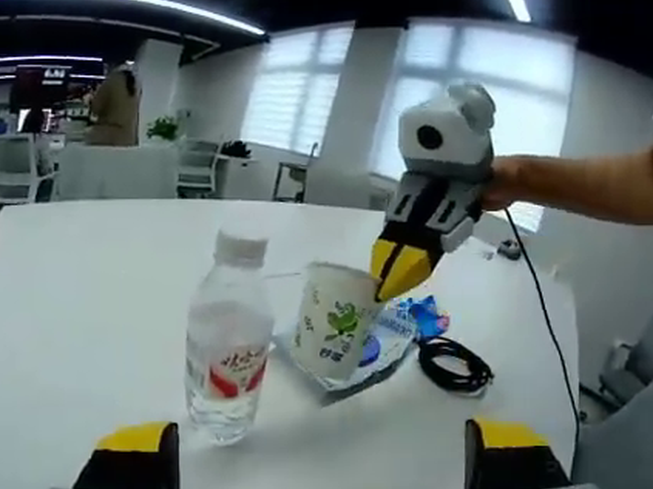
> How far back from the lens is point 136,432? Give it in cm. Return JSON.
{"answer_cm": 8.0}
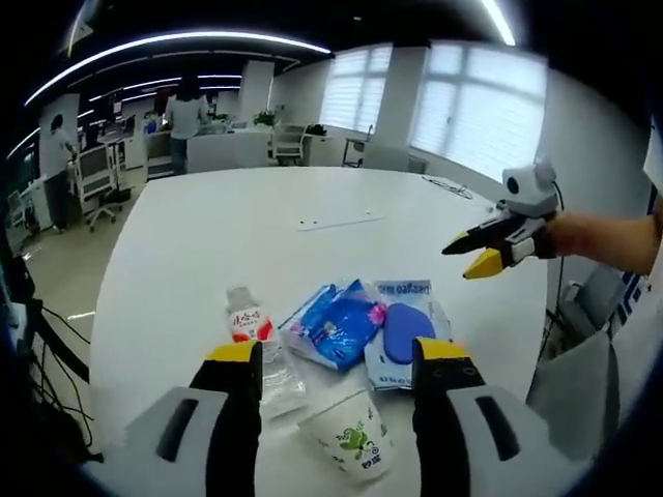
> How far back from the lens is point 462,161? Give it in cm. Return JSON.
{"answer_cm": 217.2}
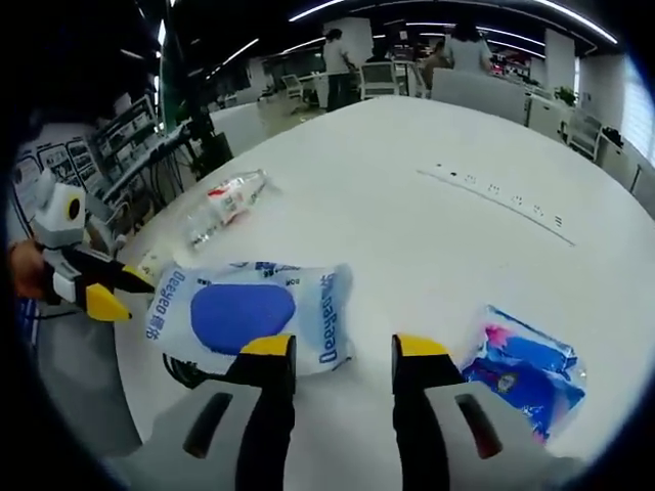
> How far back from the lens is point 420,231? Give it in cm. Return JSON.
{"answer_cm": 23.4}
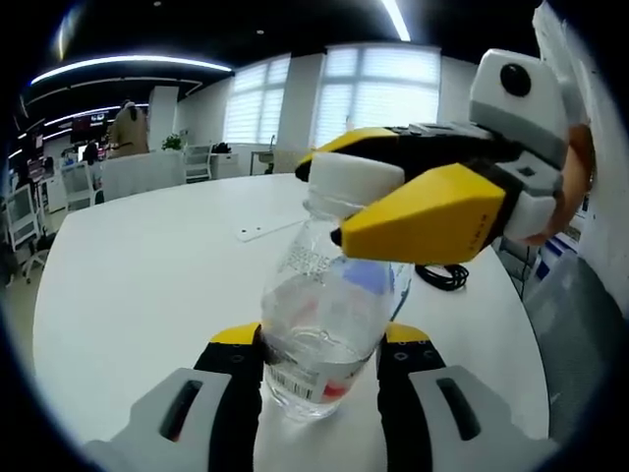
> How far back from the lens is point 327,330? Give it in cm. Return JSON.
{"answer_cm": 6.9}
